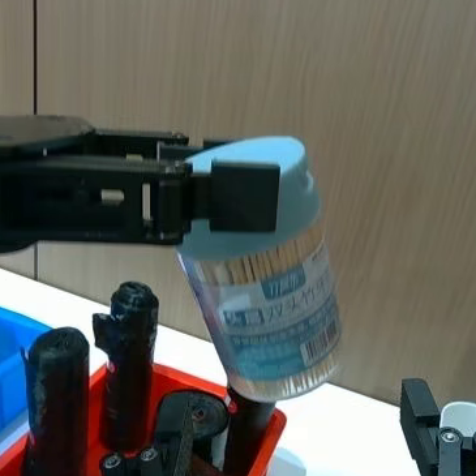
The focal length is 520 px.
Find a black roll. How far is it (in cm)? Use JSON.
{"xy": [54, 474], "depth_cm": 36.3}
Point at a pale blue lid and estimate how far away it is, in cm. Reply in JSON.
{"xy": [300, 204], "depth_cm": 15.4}
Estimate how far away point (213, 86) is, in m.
0.56
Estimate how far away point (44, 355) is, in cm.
33.4
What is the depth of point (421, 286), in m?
0.56
